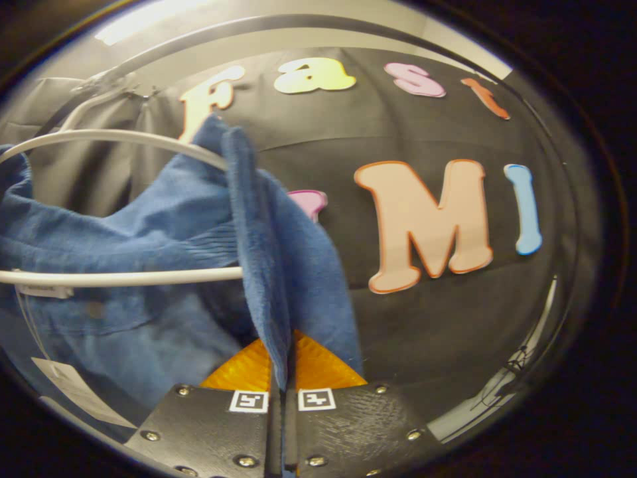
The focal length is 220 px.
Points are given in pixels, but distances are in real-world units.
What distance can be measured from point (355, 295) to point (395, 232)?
172 millimetres

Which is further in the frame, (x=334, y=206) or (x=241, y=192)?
(x=334, y=206)

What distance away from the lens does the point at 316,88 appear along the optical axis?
1.520ft

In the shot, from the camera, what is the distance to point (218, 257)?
123 millimetres

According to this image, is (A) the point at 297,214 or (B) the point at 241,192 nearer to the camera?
(B) the point at 241,192

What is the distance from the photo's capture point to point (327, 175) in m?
0.435

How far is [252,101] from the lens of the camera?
464 millimetres

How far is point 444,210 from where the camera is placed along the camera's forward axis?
41.3 cm

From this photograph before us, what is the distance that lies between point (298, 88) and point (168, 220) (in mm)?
602

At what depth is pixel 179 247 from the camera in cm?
11.1

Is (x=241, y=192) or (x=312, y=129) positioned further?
(x=312, y=129)

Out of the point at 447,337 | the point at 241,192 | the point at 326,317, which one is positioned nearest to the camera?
the point at 241,192

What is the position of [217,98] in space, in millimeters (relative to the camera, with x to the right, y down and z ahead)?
(-288, -512, 466)

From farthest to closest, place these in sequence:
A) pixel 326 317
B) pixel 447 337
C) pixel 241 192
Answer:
1. pixel 447 337
2. pixel 326 317
3. pixel 241 192

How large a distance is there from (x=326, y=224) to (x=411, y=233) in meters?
0.185

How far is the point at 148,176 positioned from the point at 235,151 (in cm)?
62.1

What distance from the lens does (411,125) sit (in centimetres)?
43.8

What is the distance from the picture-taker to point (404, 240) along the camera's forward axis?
16.61 inches

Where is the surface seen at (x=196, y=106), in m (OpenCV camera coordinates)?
(-0.372, -0.506, 0.471)

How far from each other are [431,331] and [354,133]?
0.566 meters

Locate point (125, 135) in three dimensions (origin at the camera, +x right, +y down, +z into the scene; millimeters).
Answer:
(-115, -77, 73)

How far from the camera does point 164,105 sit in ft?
1.604

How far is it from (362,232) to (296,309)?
320 millimetres
